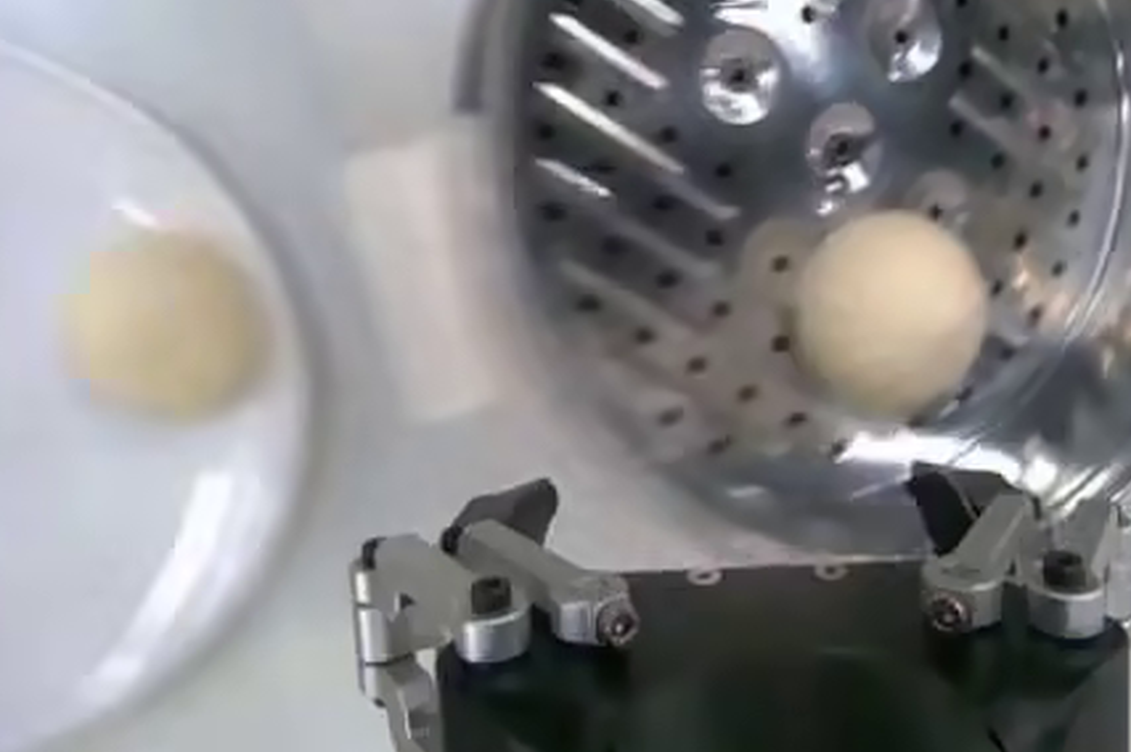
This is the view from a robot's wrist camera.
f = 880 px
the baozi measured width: 74 mm.
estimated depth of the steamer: 329 mm.
